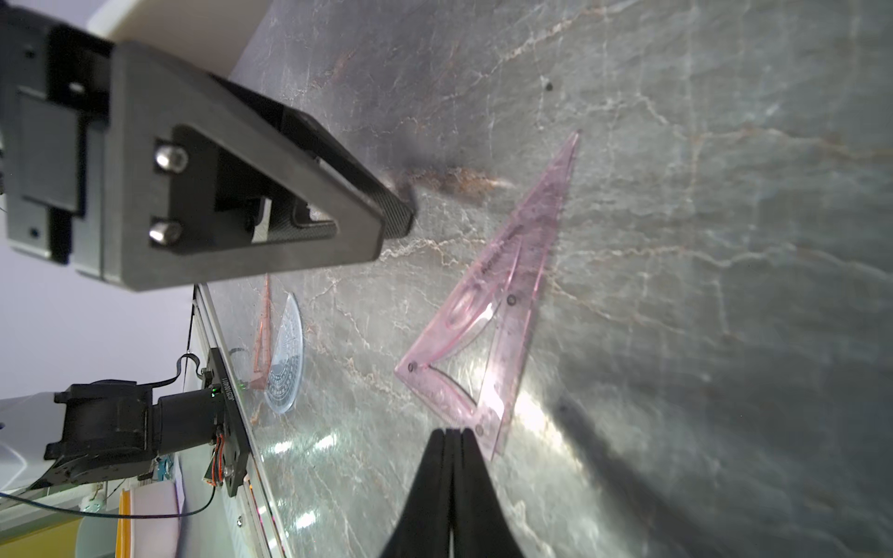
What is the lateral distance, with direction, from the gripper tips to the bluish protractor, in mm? left: 141 mm
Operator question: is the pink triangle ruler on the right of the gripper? yep
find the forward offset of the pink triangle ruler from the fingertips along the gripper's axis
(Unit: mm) approximately 48 mm
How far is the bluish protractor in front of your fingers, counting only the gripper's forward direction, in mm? approximately 144 mm
